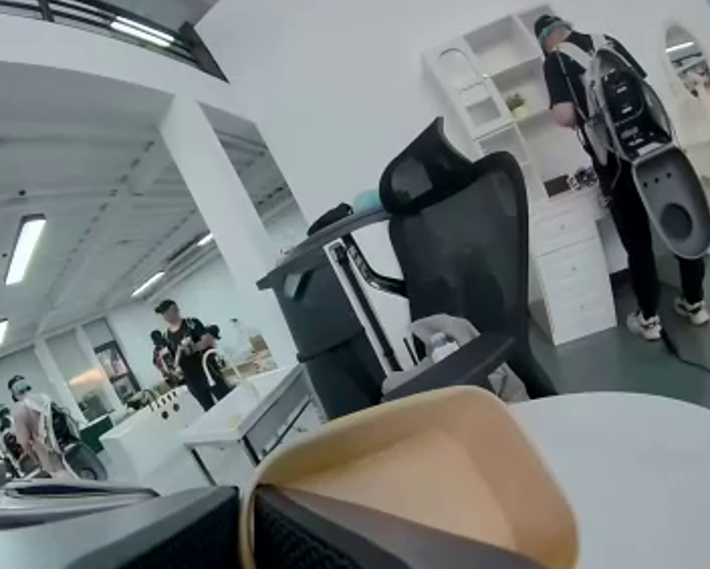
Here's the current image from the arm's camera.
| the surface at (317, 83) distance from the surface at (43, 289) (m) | 4.6 |
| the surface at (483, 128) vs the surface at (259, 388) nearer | surface at (259, 388) |
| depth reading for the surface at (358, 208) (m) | 1.3 |
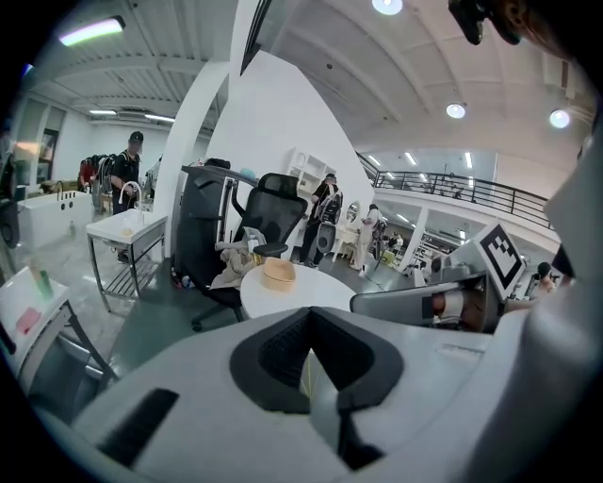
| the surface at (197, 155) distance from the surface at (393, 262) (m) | 7.6 |
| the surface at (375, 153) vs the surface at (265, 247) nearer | surface at (265, 247) |
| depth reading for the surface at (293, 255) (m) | 2.5 |
